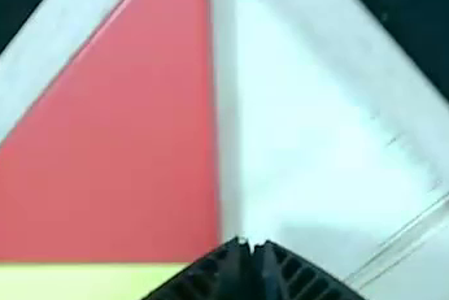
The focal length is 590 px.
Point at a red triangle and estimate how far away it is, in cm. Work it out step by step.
Pixel: (103, 175)
Opposite edges: (52, 84), (218, 225)
Size in pixels = sqrt((218 - 52)^2 + (225 - 84)^2) = 218 px
Physical size ≈ 4.5 cm
Distance from the camera = focal length * physical size / size in pixels = 590 * 4.5 / 218 = 12.2 cm
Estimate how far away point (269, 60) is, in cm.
11.8
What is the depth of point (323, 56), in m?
0.118
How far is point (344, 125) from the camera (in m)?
0.124
